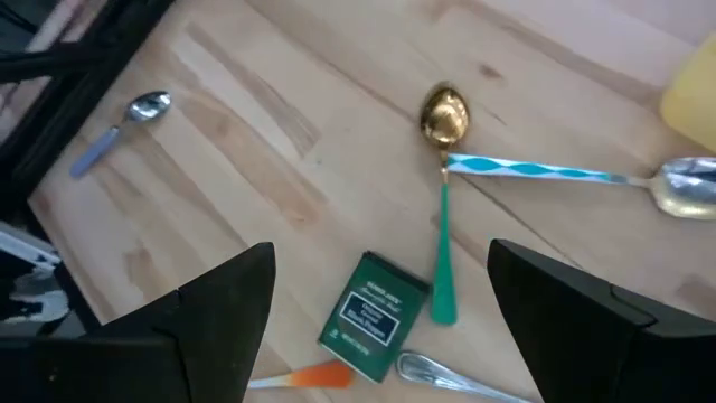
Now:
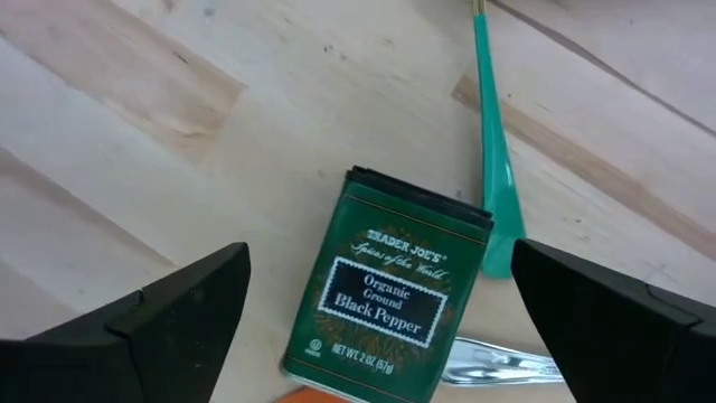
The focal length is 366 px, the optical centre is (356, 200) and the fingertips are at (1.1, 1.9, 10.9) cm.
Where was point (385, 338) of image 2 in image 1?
[367, 336]
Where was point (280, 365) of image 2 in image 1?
[317, 339]
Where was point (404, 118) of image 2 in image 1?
[403, 228]
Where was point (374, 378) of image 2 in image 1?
[359, 356]
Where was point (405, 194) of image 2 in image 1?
[387, 268]
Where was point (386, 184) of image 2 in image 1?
[379, 261]
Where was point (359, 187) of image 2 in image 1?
[367, 261]
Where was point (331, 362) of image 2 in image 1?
[341, 342]
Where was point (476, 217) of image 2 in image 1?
[419, 284]
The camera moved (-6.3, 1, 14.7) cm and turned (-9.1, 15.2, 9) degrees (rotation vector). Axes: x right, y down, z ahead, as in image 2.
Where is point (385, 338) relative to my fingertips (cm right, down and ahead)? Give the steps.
Match in image 1: (367, 336)
Lens distortion: small
Corrected for the turn = (367, 336) rotated by (9.1, -15.2, -9) degrees = (287, 279)
Disparity in x = 287 − 385 = -98 px
Pixels from centre = 287 − 356 = -69 px
Depth = (focal length × move right − pixels from centre × move ahead) / disparity = (366 × (-6.3) − (-69) × 14.7) / (-98) = (-2305.8 − (-1014.3)) / (-98) = -1291.5 / (-98) = 13.2 cm
Right of the camera = (x − centre x) × depth / focal length = (385 − 356) × 13.2 / 366 = 1.0 cm
Down from the camera = (y − centre y) × depth / focal length = (338 − 200) × 13.2 / 366 = 5.0 cm
Offset = (right, down, depth) − fingertips = (1.0, 5.0, 13.2) − (1.1, 1.9, 10.9) = (-0.1, 3.1, 2.3) cm
Would the fingertips close on that exact spot? no
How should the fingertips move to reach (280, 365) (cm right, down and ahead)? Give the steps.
Match in image 1: (317, 339)
Lens distortion: small
Corrected for the turn = (317, 339) rotated by (9.1, -15.2, -9) degrees = (237, 294)
Disparity in y = 294 − 365 = -71 px
Pixels from centre = 294 − 200 = 94 px
Depth = (focal length × move down − pixels from centre × move ahead) / disparity = (366 × 1 − 94 × 14.7) / (-71) = (366 − 1381.8) / (-71) = -1015.8 / (-71) = 14.3 cm
Right of the camera = (x − centre x) × depth / focal length = (280 − 356) × 14.3 / 366 = -3.0 cm
Down from the camera = (y − centre y) × depth / focal length = (365 − 200) × 14.3 / 366 = 6.4 cm
Offset = (right, down, depth) − fingertips = (-3.0, 6.4, 14.3) − (1.1, 1.9, 10.9) = (-4.1, 4.5, 3.4) cm
Would the fingertips close on that exact spot? no
